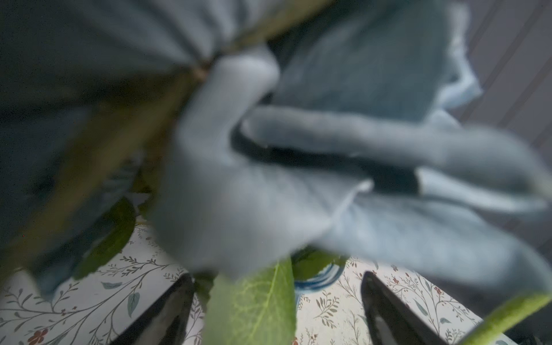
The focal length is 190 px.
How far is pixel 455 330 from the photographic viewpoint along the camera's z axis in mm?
372

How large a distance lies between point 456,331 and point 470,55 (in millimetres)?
507

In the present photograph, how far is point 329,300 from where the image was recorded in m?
0.357

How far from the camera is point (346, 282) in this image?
1.308ft

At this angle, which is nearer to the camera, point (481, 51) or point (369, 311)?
point (369, 311)

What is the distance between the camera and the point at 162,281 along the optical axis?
1.021 ft

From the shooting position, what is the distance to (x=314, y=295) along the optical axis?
357 mm

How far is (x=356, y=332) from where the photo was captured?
32.4 cm

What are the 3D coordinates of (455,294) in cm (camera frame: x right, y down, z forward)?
(42.6, 27.1, 45.9)

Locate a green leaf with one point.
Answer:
[254,308]

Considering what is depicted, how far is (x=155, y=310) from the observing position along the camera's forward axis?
0.069 m

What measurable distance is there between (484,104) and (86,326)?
0.743 metres

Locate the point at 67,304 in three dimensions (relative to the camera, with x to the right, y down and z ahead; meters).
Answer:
(-0.280, 0.165, 0.259)

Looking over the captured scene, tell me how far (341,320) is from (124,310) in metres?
0.336

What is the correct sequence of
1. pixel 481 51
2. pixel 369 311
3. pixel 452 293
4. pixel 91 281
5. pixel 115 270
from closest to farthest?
pixel 369 311, pixel 91 281, pixel 115 270, pixel 481 51, pixel 452 293

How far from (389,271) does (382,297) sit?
46.8 centimetres

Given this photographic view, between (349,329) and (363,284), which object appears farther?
(349,329)

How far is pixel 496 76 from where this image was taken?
1.209ft
